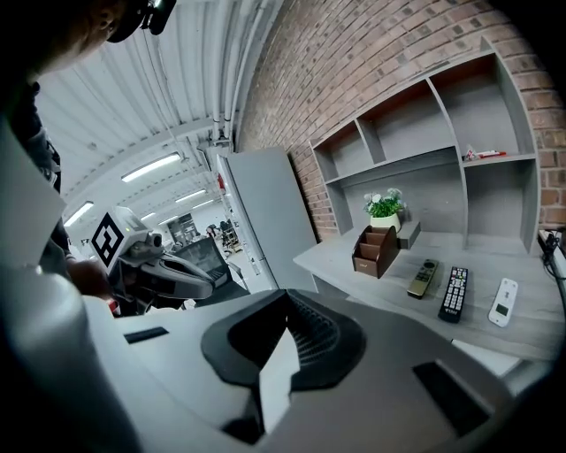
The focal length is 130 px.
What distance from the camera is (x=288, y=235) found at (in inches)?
42.97

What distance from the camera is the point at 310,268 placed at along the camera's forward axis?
23.30 inches

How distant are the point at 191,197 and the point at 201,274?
4.37m

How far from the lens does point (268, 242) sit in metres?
1.02

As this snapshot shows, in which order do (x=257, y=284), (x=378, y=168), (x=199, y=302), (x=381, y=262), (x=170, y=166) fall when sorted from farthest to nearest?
1. (x=170, y=166)
2. (x=257, y=284)
3. (x=199, y=302)
4. (x=378, y=168)
5. (x=381, y=262)

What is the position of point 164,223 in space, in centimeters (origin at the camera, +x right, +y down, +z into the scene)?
(-363.3, -7.4, 318.7)

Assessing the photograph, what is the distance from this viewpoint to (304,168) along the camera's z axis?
1.05m

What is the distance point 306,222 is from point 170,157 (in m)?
2.52

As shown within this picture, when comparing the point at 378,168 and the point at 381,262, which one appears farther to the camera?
the point at 378,168

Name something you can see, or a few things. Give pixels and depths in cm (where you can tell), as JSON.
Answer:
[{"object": "container", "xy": [376, 249], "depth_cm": 38.3}, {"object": "black remote", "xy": [454, 293]}]

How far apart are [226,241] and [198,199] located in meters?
1.56

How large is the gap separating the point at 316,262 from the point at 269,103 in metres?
1.46

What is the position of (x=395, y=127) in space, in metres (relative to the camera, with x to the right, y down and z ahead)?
(0.459, -0.410, 0.389)

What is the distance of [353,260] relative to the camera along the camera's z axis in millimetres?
438

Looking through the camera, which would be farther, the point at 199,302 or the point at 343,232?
the point at 199,302

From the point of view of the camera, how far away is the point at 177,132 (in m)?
1.54

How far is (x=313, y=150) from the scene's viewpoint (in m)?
0.70

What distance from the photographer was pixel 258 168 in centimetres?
97.3
